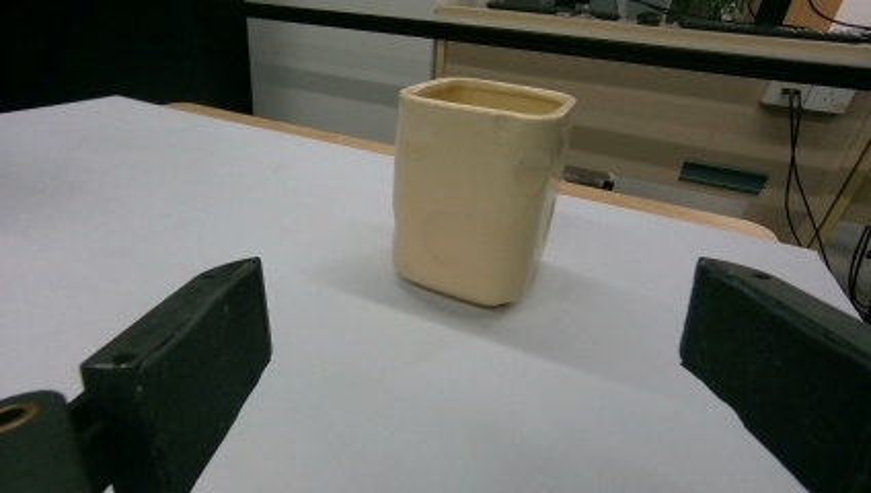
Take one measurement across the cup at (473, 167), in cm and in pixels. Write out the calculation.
Real size ≈ 13.1 cm
Edge pixels: (450, 294), (490, 80)
Size in pixels = √((490 − 450)² + (294 − 80)²) = 218 px
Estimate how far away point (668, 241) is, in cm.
34.6
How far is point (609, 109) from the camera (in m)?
1.300
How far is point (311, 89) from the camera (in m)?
1.680
